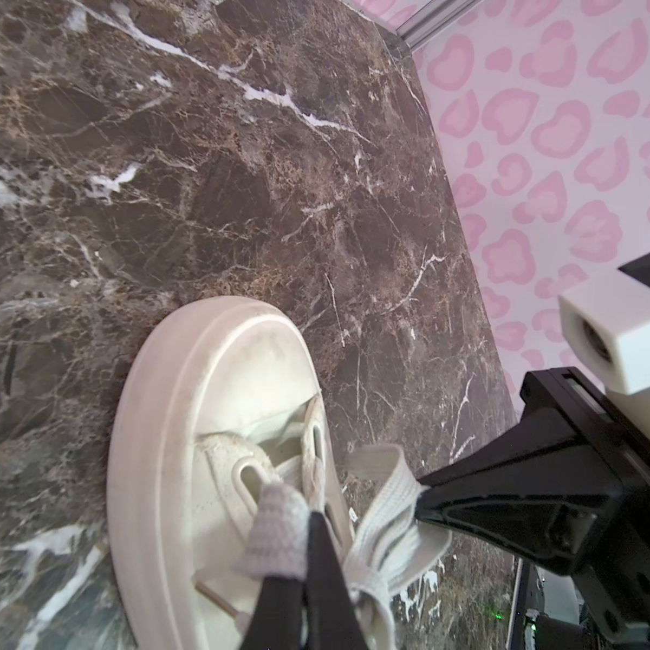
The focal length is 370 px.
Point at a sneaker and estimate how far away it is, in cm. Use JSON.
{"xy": [218, 429], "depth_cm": 13.8}
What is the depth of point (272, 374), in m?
0.159
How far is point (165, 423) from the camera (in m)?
0.135
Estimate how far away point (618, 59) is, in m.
0.485
